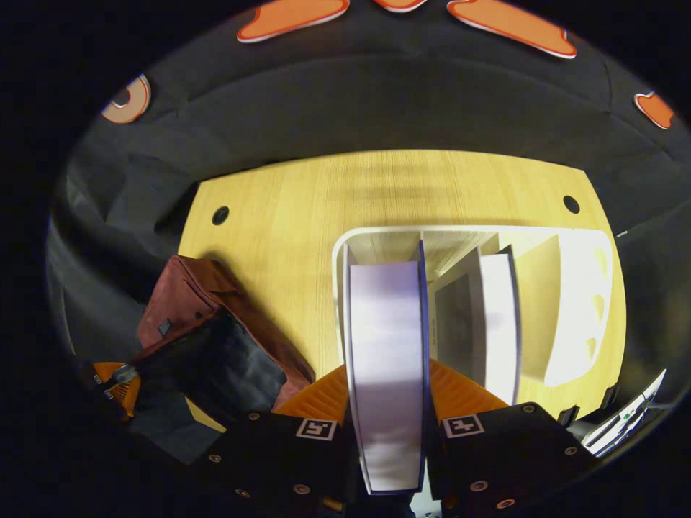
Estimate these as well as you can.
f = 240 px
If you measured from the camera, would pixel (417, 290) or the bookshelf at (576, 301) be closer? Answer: That would be pixel (417, 290).
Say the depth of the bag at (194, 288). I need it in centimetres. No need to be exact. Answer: The bag at (194, 288) sits about 34 cm away.
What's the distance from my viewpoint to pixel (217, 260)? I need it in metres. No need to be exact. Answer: About 0.48 m from the camera.
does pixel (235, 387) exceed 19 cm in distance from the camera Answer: yes
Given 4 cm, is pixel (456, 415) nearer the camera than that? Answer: no
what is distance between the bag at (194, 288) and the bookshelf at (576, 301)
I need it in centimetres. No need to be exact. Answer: Best guess: 56 cm.
